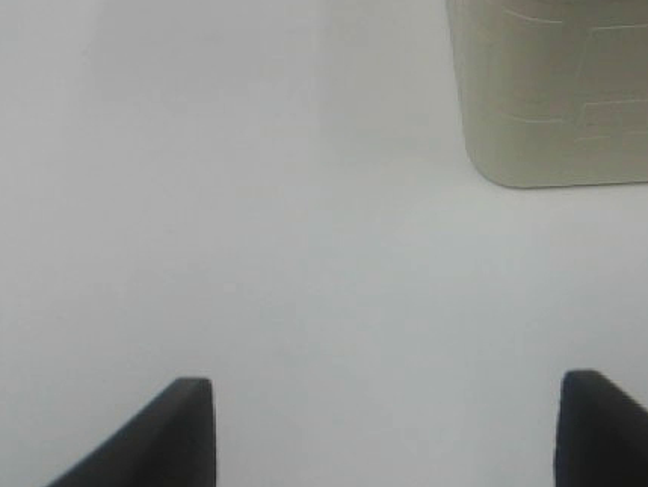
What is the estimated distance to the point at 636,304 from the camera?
0.390m

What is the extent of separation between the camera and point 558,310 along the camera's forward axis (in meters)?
0.393

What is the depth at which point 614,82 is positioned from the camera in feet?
1.154

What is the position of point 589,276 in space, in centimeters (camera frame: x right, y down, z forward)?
(14.4, 1.8, 40.2)

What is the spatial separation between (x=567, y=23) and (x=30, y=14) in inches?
15.56

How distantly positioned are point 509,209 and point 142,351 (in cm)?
21.6

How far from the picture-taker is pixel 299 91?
49.6 cm

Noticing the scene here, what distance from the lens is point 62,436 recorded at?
37.9cm

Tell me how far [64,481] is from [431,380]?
1.003ft

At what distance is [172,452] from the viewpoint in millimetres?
98

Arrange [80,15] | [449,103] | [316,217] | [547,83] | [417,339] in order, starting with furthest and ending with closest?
1. [80,15]
2. [449,103]
3. [316,217]
4. [417,339]
5. [547,83]

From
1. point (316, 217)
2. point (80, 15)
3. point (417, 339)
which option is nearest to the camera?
point (417, 339)

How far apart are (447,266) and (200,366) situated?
0.465 feet

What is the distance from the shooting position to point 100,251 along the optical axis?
0.437m

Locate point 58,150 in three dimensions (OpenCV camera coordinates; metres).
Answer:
(-0.163, -0.057, 0.482)

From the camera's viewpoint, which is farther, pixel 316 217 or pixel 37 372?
pixel 316 217

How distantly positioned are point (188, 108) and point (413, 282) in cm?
19.3

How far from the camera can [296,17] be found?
536 mm

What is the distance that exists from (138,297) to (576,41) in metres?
0.259

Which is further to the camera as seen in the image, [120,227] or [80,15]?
[80,15]

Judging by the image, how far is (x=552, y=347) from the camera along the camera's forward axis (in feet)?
1.253

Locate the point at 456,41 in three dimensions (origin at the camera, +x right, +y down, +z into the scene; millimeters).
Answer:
(81, -123, 455)

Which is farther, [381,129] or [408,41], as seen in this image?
[408,41]
